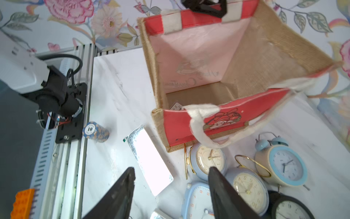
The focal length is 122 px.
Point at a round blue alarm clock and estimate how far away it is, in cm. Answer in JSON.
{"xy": [207, 161], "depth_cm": 28.8}
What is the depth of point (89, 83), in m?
0.460
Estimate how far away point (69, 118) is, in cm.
38.6
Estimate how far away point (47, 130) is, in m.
0.385
